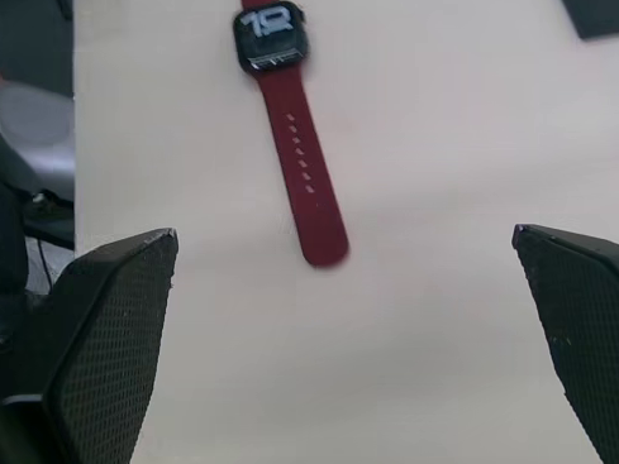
How wide must the gripper open to fit around the strap at (317, 215)? (in cm) Answer in a sentence. It's about 2 centimetres across.
